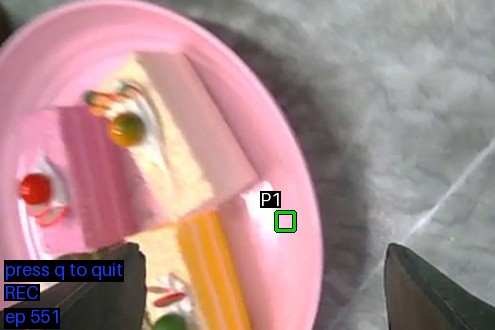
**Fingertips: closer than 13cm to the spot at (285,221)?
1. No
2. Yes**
2

